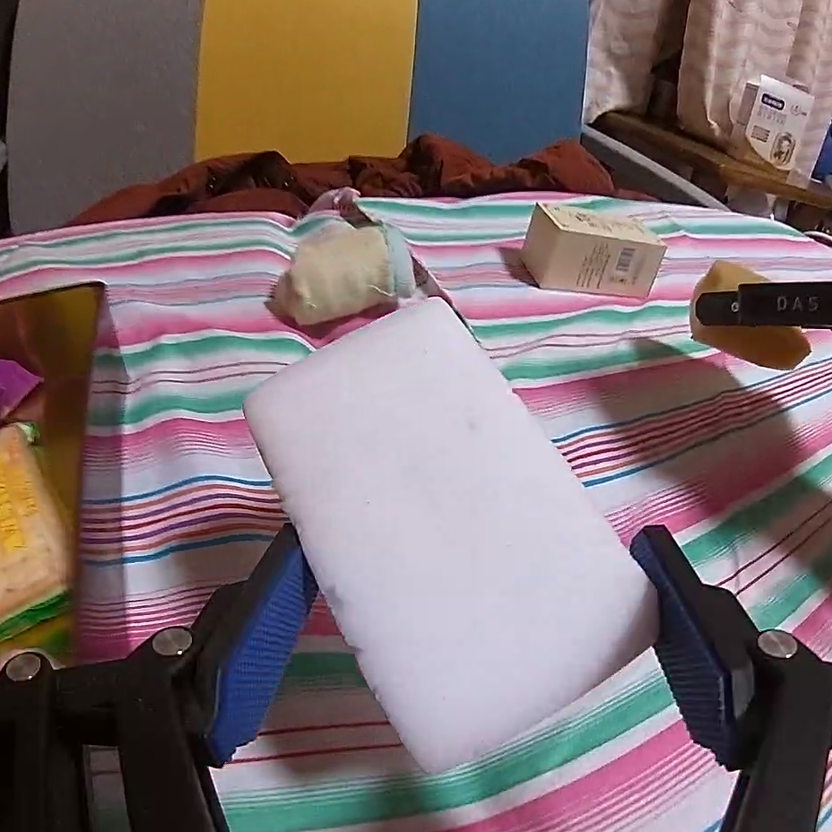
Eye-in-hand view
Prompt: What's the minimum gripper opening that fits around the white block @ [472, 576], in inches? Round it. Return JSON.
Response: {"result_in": 2}

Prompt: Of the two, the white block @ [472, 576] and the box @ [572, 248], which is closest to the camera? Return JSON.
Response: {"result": "white block"}

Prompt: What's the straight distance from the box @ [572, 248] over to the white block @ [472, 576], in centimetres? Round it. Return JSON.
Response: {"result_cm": 32}

